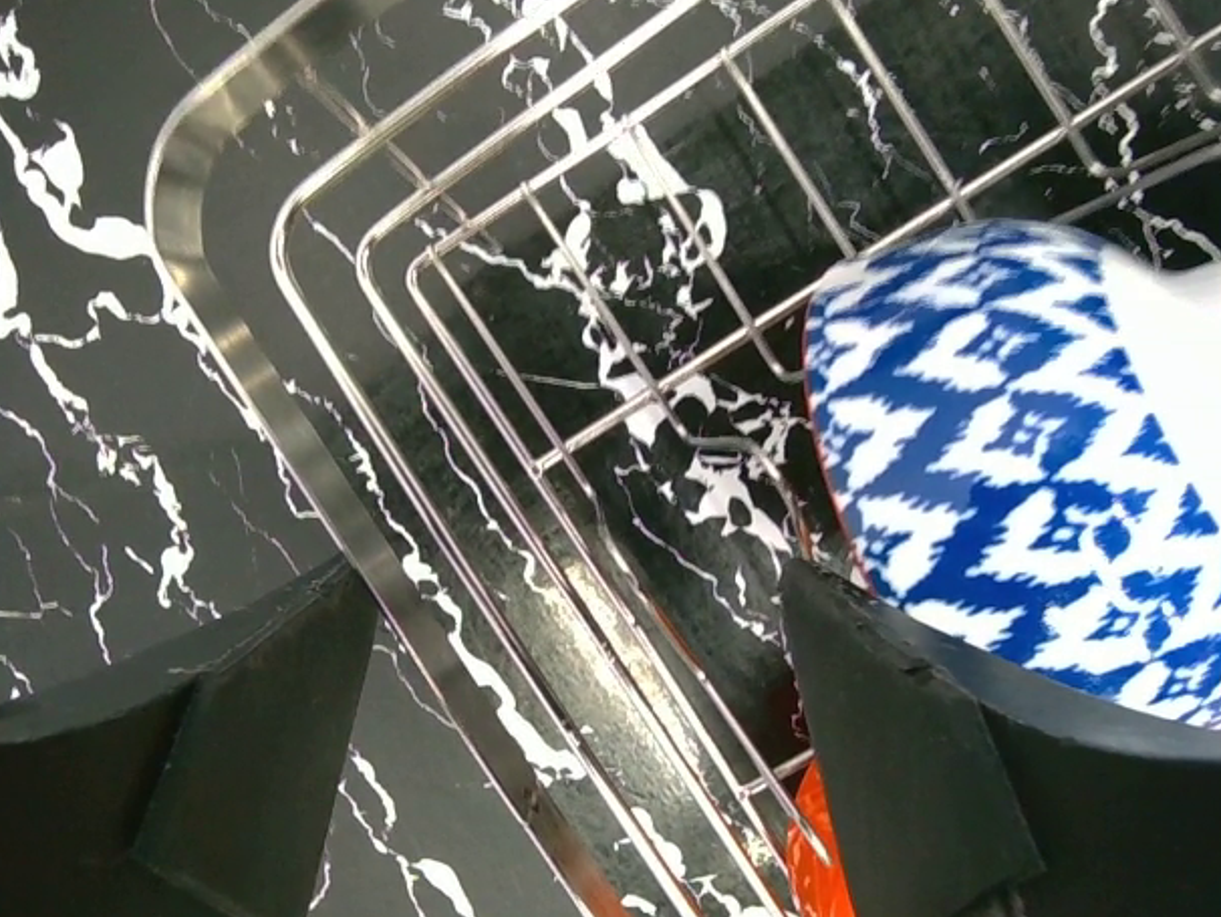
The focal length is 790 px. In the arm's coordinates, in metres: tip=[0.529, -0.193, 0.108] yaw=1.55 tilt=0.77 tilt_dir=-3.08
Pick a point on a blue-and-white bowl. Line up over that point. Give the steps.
Blue-and-white bowl: at (1034, 442)
Going straight down, the gripper lands at: (610, 503)
Error right in the picture ~ 0.067 m
Error up in the picture ~ 0.026 m
Picture right, in the arm's axes = (cos(yaw), sin(yaw)) = (cos(1.55), sin(1.55)) = (0.021, 1.000)
Picture up, in the arm's axes = (-sin(yaw), cos(yaw)) = (-1.000, 0.021)
Move = error right * picture right + error up * picture up = 0.067 * (0.021, 1.000) + 0.026 * (-1.000, 0.021) = (-0.025, 0.068) m
Target = tip + move = (0.529, -0.193) + (-0.025, 0.068) = (0.504, -0.125) m
Length of the move = sqrt((-0.025)**2 + 0.068**2) = 0.072 m
Lined up to begin with (within 0.02 m)? 0.072 >= 0.02, so no
